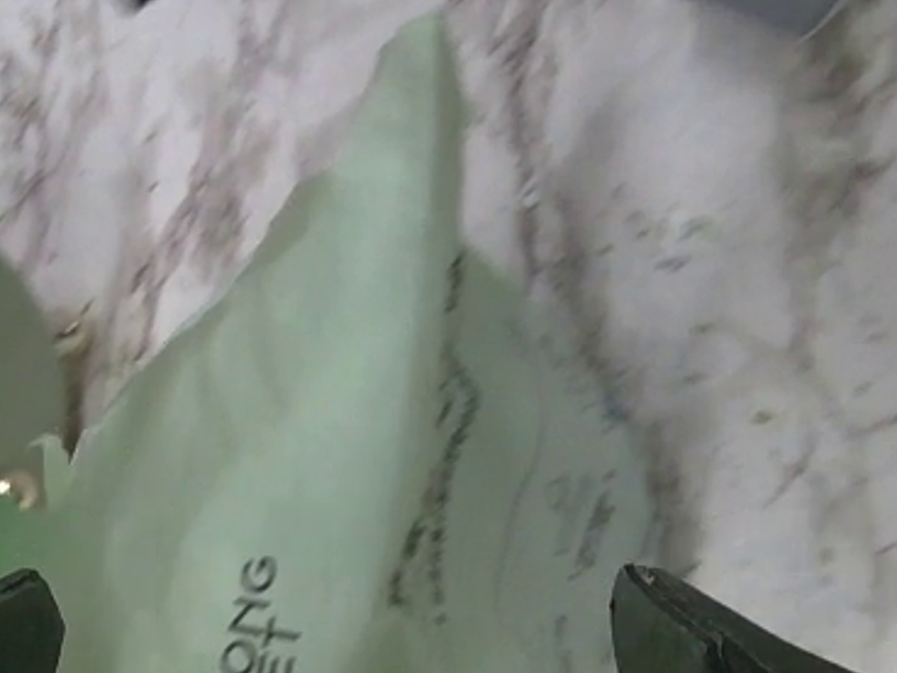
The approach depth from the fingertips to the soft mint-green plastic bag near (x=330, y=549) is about 0.032m.
